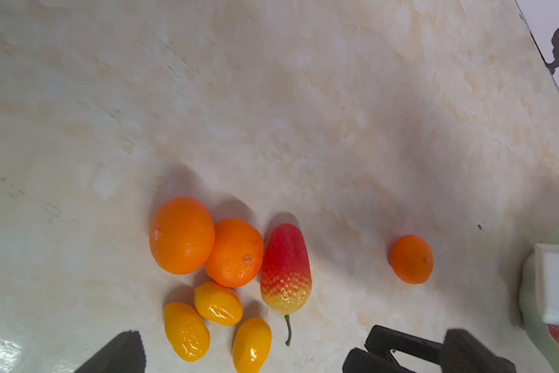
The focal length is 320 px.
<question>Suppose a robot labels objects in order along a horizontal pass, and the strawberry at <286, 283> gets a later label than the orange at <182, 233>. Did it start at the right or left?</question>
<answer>left</answer>
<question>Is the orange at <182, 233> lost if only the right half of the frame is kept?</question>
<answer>yes</answer>
